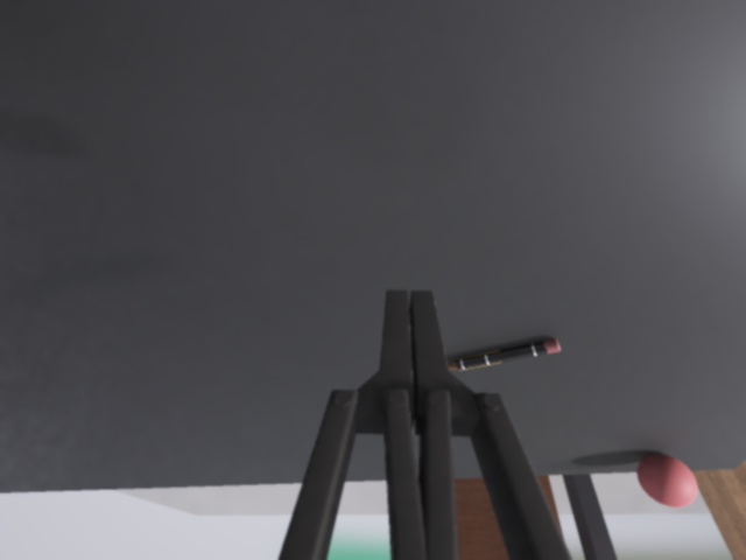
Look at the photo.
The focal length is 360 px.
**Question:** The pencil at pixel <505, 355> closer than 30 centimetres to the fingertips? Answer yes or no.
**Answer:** yes

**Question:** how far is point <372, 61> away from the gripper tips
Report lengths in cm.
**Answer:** 9.4 centimetres

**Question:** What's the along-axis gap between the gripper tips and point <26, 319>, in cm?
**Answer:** 7.9 centimetres

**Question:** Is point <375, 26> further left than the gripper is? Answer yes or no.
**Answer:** yes

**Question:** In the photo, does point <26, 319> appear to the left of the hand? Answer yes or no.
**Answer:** yes

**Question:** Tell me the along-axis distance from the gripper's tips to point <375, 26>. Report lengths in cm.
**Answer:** 6.7 centimetres

